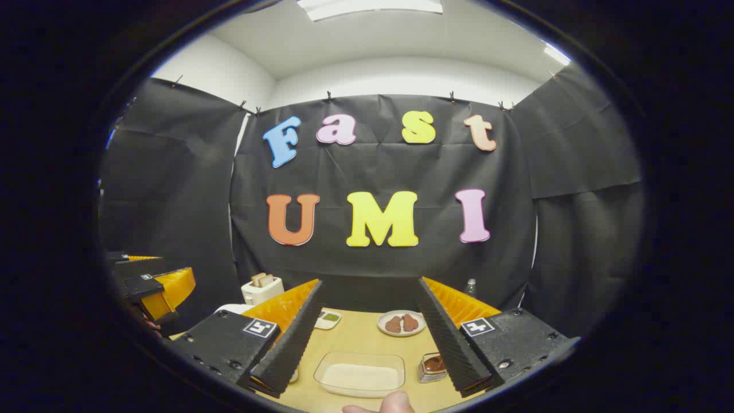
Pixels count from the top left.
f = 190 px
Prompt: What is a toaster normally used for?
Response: A toaster is normally used for browning slices of bread with heat.

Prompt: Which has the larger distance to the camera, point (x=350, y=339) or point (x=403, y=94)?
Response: Given point (x=350, y=339) and point (x=403, y=94), the farther one from the lens is point (x=403, y=94).

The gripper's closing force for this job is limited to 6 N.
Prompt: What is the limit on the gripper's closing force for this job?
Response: 6 N

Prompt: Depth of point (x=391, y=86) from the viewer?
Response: The camera sees point (x=391, y=86) at a depth of 113.9 centimetres.

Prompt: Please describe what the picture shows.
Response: A fisheye view shows black and orange gripper jaws over a light wooden table holding dishes and food, with colourful letters on a black backdrop behind it.

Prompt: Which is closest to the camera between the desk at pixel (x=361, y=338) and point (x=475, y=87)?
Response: Of the desk at pixel (x=361, y=338) and point (x=475, y=87), the one in front from the camera's view is the desk at pixel (x=361, y=338).

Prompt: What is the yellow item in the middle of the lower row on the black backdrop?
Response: It is a large yellow letter M.

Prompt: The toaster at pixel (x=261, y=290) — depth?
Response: The estimated depth of the toaster at pixel (x=261, y=290) from the camera is 58.4 centimetres.

